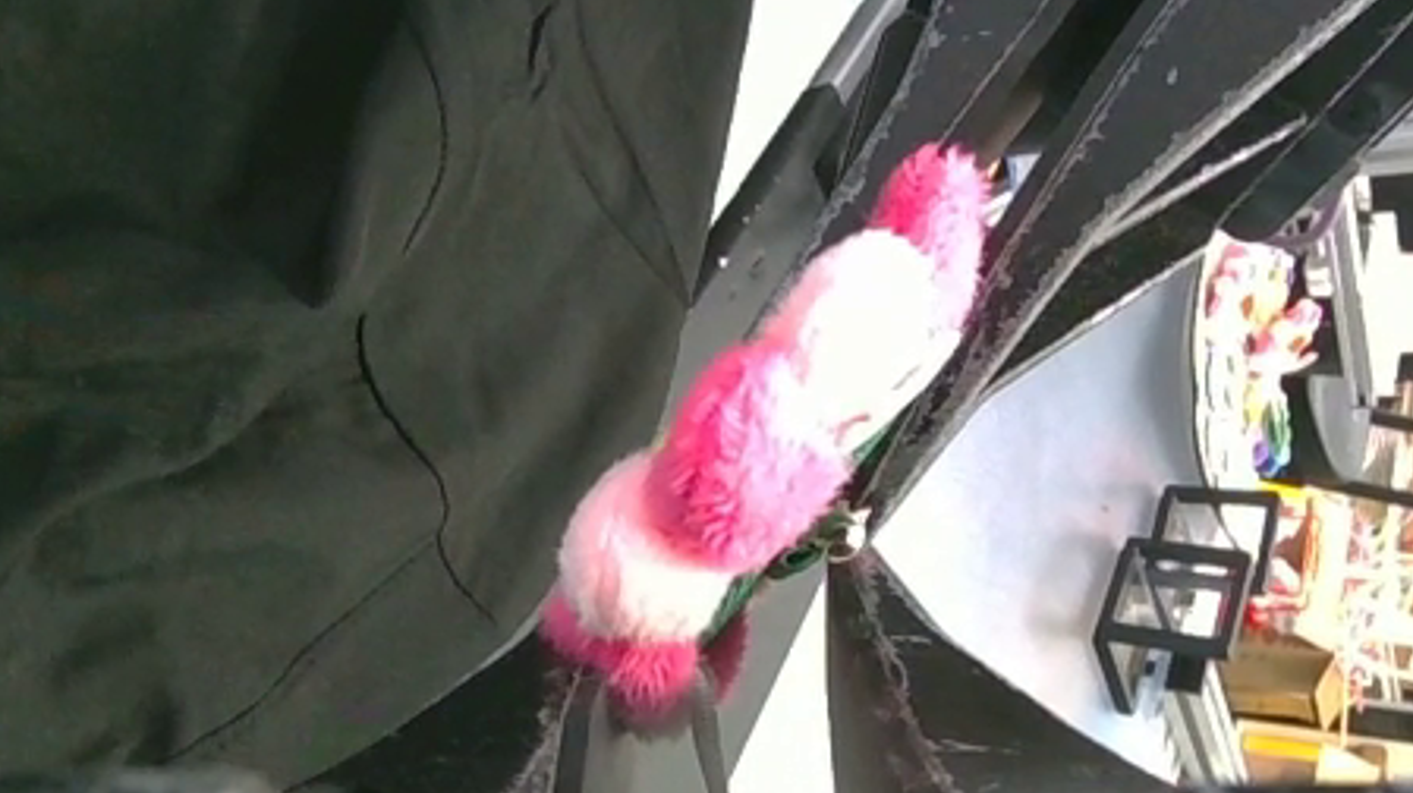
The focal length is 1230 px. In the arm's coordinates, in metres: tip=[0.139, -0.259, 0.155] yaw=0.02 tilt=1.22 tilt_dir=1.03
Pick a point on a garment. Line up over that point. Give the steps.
Garment: at (240, 20)
Going straight down, the gripper lands at: (146, 524)
Error right in the picture ~ 0.019 m
Error up in the picture ~ 0.100 m
Picture right, in the arm's axes = (cos(yaw), sin(yaw)) = (cos(0.02), sin(0.02)) = (1.000, 0.020)
Picture up, in the arm's axes = (-sin(yaw), cos(yaw)) = (-0.020, 1.000)
Move = error right * picture right + error up * picture up = 0.019 * (1.000, 0.020) + 0.100 * (-0.020, 1.000) = (0.017, 0.100) m
New position = tip + move = (0.139, -0.259) + (0.017, 0.100) = (0.156, -0.159) m
Length of the move = sqrt(0.017**2 + 0.100**2) = 0.101 m
Already lined up (within 0.02 m)? 0.101 >= 0.02, so no
